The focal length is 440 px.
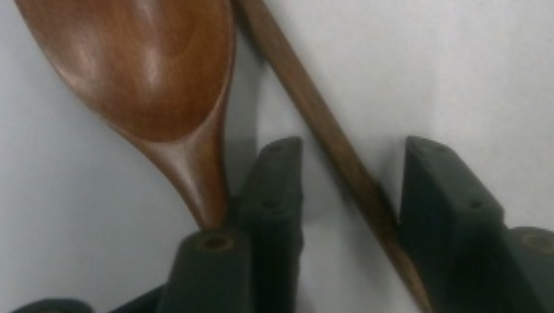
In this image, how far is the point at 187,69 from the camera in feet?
0.289

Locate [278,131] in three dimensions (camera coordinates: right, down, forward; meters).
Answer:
(0.000, -0.006, 0.107)

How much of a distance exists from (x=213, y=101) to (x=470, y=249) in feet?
0.186

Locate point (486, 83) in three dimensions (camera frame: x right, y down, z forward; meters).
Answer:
(0.051, -0.018, 0.101)

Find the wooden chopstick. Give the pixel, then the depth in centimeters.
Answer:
[312, 117], 10.2 centimeters

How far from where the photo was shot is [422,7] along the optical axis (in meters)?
0.097

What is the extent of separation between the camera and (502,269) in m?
0.062

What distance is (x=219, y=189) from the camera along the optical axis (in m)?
0.100

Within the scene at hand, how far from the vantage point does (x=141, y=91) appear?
9.0 cm

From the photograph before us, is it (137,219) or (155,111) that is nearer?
(155,111)

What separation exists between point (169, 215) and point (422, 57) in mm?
74

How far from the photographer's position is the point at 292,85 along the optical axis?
0.101m

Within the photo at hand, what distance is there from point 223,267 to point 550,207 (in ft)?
0.299

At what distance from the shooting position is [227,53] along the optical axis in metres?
0.089

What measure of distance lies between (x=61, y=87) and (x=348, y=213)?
0.250 ft

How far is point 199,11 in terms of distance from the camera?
85 mm

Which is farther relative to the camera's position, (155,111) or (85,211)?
(85,211)

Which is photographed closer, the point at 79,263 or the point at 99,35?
the point at 99,35
